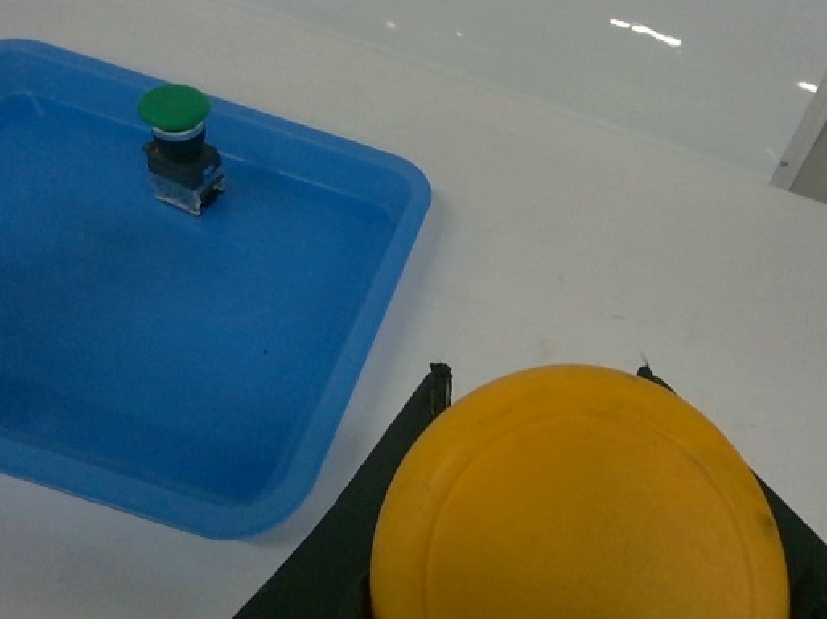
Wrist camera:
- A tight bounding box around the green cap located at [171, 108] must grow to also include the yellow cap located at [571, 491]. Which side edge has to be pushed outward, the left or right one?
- Right.
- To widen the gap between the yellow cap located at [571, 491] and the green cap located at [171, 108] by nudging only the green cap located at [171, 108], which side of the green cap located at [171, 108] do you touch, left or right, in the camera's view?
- Right.
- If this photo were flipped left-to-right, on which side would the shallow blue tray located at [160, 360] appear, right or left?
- Right.
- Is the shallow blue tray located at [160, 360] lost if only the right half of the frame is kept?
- Yes.
